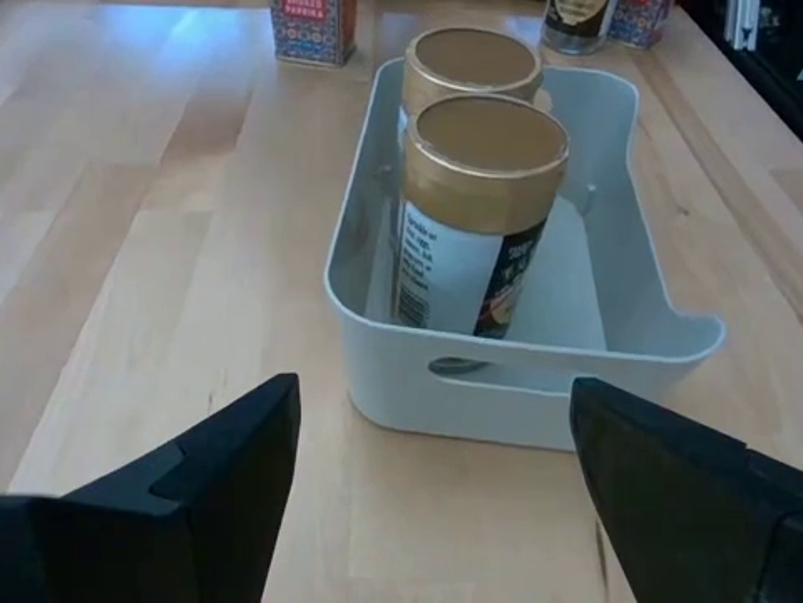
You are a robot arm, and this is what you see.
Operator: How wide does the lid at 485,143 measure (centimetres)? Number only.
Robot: 5
